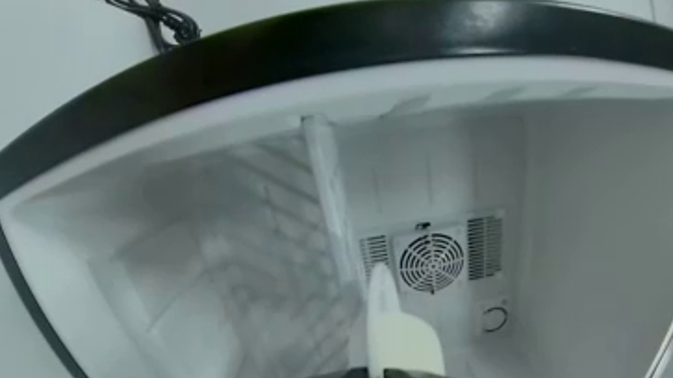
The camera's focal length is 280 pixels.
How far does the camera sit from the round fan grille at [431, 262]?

32.5 centimeters

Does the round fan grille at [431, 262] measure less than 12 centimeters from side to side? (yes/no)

yes

